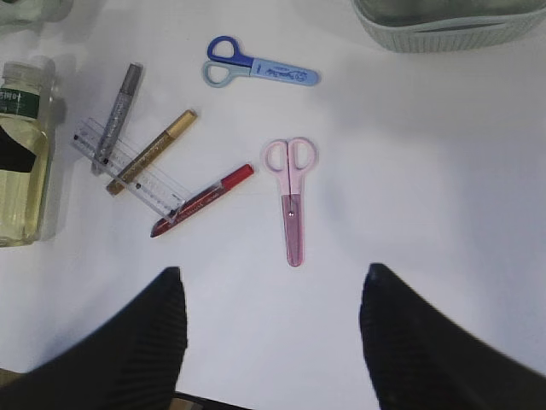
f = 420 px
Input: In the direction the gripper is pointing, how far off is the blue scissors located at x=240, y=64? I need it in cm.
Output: 34.4 cm
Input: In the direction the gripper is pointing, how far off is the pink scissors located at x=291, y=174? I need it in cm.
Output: 27.6 cm
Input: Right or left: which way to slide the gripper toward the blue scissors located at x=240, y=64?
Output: Left
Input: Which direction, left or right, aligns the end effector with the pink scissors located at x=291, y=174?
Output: Right
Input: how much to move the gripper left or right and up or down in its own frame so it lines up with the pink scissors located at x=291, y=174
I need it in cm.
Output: Right 2.5 cm, then down 8.2 cm
